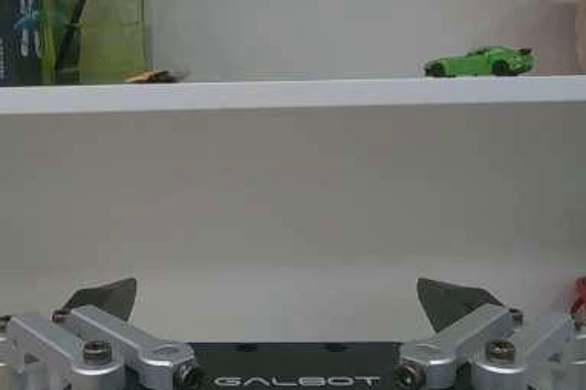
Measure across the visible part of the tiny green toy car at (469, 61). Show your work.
Real size ≈ 8.2 cm
Edges: (425, 63), (534, 60)
Size in pixels = √((534 - 425)² + (63 - 60)²) = 109 px
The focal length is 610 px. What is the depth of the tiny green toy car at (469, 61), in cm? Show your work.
Depth = focal length · real size / size in pixels = 610 · 8.2 / 109 = 45.9 cm
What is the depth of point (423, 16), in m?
0.660
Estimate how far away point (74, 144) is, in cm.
65.1
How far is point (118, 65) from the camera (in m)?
0.519
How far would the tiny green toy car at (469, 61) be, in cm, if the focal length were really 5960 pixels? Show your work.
Depth = focal length · real size / size in pixels = 5960 · 8.2 / 109 = 448.4 cm
